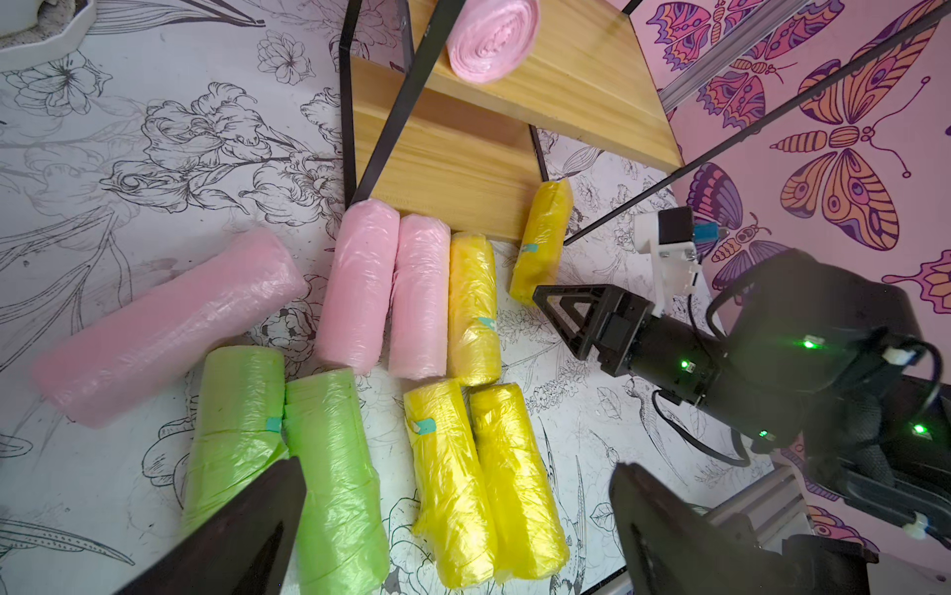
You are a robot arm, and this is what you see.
If you read the photo like a line of Hebrew text, does the pink roll at (107, 368) come before or after the middle?
after
Scanning upward from the bottom edge of the image, which of the lime green roll at (236, 445) or the paler green roll at (342, 536) do you hit last?
the lime green roll
With 12 o'clock as straight ahead, which is closer to the direction of the pink roll at (107, 368) for a viewer in front of the camera looking back at it: 9 o'clock or 3 o'clock?
3 o'clock
In a mirror-image copy of this picture, where would the yellow roll at (453, 523) be relative to the lime green roll at (236, 445): left or right?
left
